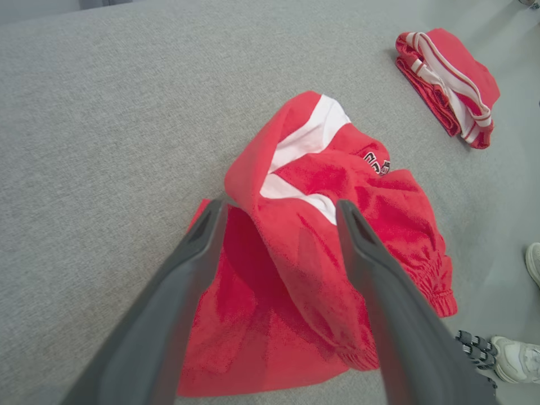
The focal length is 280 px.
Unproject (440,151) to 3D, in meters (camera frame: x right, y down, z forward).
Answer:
(0.216, -0.065, 0.339)

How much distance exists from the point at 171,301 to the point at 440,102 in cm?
41.1

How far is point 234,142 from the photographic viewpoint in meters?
0.24

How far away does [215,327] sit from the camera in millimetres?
174

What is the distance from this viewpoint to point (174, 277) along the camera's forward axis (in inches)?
2.96

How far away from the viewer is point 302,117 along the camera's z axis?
188 mm

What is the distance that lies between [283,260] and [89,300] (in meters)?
0.12

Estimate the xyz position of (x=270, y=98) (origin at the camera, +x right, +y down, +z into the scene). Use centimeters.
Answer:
(0.2, -10.3, 26.8)

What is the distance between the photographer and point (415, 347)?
6.0cm

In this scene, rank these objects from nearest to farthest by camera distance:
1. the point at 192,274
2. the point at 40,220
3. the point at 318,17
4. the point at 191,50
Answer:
1. the point at 192,274
2. the point at 40,220
3. the point at 191,50
4. the point at 318,17

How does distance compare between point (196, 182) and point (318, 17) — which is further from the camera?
point (318, 17)

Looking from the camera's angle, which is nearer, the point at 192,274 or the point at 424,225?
the point at 192,274

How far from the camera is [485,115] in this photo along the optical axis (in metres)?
0.32

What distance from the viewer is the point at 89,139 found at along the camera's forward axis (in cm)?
19.4

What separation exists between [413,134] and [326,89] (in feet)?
0.40

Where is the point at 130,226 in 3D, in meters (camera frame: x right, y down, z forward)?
(-0.093, 0.016, 0.185)

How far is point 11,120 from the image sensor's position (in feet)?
0.59

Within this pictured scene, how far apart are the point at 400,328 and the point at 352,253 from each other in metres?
0.03

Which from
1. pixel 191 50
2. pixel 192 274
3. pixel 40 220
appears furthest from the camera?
pixel 191 50

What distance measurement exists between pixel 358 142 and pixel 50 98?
23.0cm

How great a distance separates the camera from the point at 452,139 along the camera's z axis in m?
0.36

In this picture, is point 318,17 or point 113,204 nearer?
point 113,204

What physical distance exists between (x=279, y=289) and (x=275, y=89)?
0.20m
